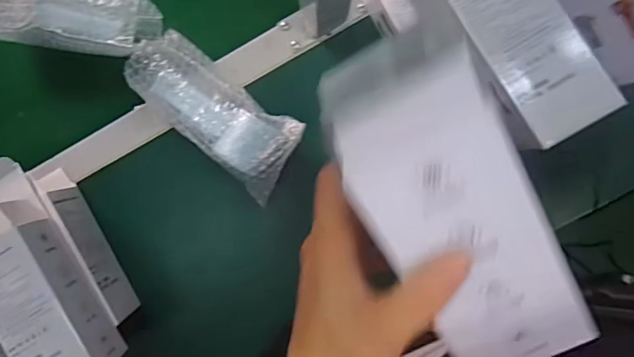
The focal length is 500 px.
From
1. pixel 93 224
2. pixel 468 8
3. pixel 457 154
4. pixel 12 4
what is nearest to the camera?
pixel 457 154

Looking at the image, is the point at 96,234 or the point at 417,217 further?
the point at 96,234

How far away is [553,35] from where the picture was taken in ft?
1.395

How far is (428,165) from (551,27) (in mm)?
261

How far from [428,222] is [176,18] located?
540 millimetres

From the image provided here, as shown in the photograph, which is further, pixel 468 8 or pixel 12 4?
pixel 12 4

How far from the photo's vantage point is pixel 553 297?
0.283 meters

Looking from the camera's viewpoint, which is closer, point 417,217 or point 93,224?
point 417,217

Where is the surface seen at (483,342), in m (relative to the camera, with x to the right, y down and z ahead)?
(0.086, 0.086, 0.291)

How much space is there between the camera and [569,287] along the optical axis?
0.281m

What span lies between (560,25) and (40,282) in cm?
49.8

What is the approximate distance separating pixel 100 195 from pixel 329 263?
409 millimetres

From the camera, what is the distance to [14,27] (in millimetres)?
510

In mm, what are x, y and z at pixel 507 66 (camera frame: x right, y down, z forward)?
(150, -92, 427)

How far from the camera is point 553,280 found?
0.910 feet

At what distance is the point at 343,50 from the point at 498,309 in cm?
36.6

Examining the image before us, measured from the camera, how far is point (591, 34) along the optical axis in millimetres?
433

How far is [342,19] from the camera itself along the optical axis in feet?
1.842

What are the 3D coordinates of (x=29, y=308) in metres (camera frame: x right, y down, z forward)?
(-0.268, 0.121, 0.445)

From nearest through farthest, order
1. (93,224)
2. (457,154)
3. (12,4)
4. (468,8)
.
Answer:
1. (457,154)
2. (468,8)
3. (12,4)
4. (93,224)

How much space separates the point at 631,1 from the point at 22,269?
1.798 feet

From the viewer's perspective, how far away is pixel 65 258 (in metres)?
0.494

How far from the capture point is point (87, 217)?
57.5 centimetres
